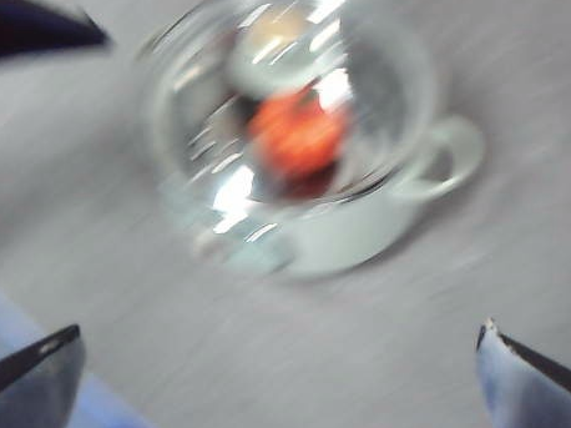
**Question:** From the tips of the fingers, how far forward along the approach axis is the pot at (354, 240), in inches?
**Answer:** 11.9

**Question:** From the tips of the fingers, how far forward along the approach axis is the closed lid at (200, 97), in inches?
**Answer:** 16.9

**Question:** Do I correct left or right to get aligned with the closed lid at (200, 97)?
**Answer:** left

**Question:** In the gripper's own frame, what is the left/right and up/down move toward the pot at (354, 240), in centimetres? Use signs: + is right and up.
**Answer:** [5.8, -9.7]

